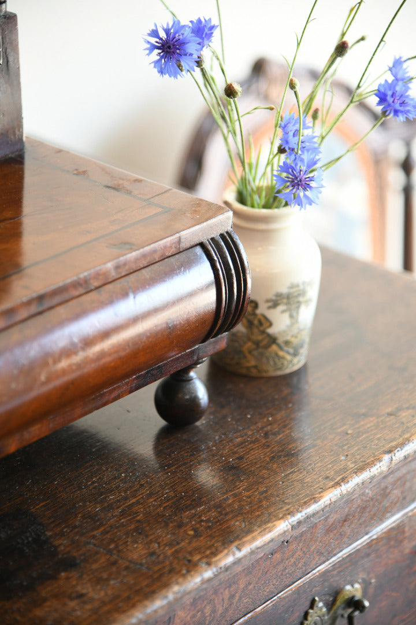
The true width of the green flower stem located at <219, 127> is 0.3 cm.
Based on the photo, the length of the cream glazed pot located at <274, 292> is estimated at 11.0 cm.
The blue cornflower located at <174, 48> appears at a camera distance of 62.7 cm.
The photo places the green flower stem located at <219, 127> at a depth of 70.1 cm.
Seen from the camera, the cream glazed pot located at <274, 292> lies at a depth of 70.1 cm.
